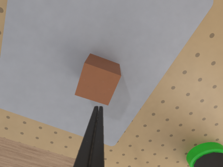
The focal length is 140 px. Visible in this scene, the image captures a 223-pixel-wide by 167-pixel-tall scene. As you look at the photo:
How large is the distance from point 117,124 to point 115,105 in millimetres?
49

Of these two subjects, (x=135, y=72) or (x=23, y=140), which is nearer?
(x=135, y=72)

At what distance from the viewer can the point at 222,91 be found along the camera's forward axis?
254 millimetres

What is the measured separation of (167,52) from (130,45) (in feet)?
0.203

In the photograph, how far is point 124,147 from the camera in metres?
0.322

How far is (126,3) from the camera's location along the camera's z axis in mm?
194

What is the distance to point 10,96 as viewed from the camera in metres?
0.261

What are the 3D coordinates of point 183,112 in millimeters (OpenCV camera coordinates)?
(145, 59, 276)

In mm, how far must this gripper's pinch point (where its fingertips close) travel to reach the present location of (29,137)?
279

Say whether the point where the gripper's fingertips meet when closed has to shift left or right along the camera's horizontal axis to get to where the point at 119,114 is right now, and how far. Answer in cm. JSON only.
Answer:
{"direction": "right", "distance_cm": 2.6}

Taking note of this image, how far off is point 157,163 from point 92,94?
0.276m

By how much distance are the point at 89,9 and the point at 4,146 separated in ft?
6.476

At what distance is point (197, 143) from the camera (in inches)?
12.36

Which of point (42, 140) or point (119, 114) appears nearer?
point (119, 114)

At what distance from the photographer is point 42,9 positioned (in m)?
0.198

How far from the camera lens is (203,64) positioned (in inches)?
9.14

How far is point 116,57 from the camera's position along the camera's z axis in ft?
0.745

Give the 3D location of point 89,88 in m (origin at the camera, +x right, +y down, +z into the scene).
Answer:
(-0.032, 0.007, 0.194)

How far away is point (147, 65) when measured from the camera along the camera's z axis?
23.3cm

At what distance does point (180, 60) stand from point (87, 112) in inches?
7.76

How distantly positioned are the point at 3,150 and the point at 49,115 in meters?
1.843

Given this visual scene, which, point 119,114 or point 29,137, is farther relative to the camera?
point 29,137

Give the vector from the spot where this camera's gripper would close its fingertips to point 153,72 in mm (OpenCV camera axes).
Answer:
(83, -40, 122)

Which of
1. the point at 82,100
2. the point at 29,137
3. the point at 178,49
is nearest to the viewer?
the point at 178,49

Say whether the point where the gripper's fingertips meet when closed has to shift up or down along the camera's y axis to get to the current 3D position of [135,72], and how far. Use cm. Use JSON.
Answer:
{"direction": "up", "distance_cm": 4.1}

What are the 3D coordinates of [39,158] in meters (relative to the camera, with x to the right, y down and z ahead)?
(-0.855, 0.891, 1.635)

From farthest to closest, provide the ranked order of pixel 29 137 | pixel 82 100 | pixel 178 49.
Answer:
pixel 29 137 → pixel 82 100 → pixel 178 49
